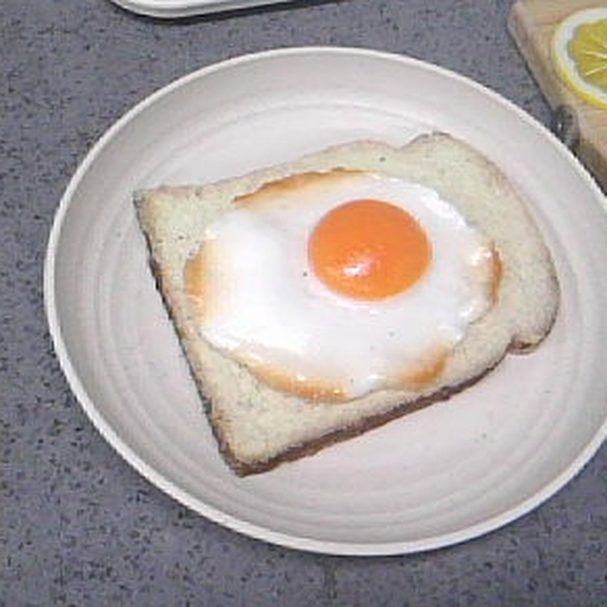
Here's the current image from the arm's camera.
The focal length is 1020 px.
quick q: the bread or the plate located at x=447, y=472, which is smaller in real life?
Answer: bread
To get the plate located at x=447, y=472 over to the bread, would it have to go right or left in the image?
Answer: left
